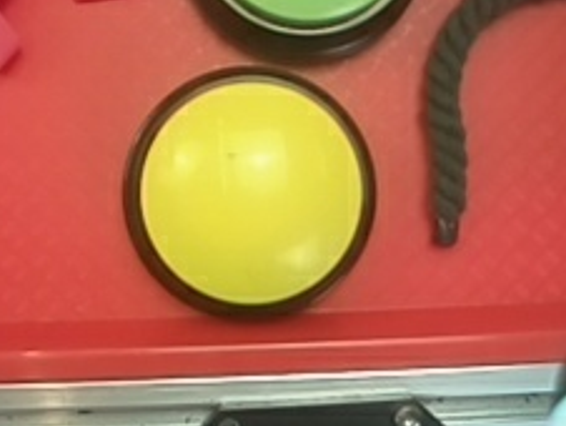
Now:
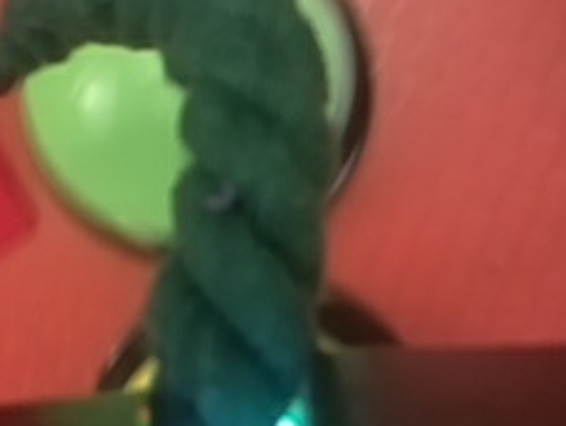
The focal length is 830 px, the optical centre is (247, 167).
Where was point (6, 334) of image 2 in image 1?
[99, 55]
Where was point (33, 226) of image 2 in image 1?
out of view
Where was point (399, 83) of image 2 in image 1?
out of view
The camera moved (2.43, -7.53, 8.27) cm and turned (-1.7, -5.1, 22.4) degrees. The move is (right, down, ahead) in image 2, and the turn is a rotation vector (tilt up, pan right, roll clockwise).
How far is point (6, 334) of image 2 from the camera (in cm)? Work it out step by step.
In image 1: (99, 55)
Lens distortion: small
Without the rotation = (99, 55) rotated by (1.7, 5.1, -22.4) degrees = (136, 82)
Parallax in y = 82 − 334 = -252 px
Pixels from centre = 82 − 167 = -85 px
Depth = (focal length × move down − pixels from centre × move ahead) / parallax = (830 × (-7.53) − (-85) × 8.27) / (-252) = (-6249.9 − (-702.95)) / (-252) = -5546.95 / (-252) = 22.0 cm
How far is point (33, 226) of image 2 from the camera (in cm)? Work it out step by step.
In image 1: out of view, so can't triangulate
Depth ≈ 21.8 cm
